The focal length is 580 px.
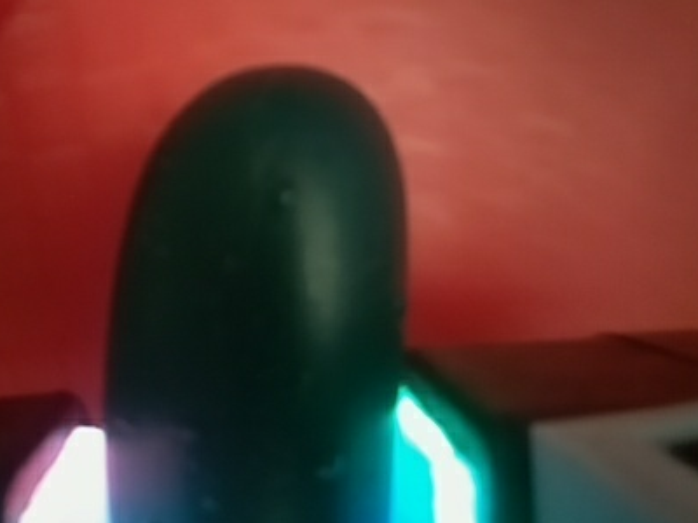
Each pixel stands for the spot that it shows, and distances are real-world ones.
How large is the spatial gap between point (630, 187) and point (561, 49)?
2.8 cm

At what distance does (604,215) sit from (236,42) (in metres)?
0.072

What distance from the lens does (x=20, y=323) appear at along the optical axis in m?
0.089

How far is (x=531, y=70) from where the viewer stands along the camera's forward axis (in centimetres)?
10.3

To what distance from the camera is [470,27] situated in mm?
99

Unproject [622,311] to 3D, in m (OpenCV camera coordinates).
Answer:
(0.050, 0.009, 0.114)

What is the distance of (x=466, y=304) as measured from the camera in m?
0.107

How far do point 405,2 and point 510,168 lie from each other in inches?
1.32

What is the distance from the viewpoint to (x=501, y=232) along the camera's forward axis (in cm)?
10.6

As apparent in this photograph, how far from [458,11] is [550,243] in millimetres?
44

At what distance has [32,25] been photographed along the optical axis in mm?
82

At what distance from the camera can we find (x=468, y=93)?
10.1 cm

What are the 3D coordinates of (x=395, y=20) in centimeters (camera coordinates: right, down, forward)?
(0.8, -4.0, 9.6)

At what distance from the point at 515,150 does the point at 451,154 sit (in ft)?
0.038

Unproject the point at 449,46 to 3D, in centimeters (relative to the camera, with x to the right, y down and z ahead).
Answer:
(1.7, -3.6, 9.9)

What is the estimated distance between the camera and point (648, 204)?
0.112 metres

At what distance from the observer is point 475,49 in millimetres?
100
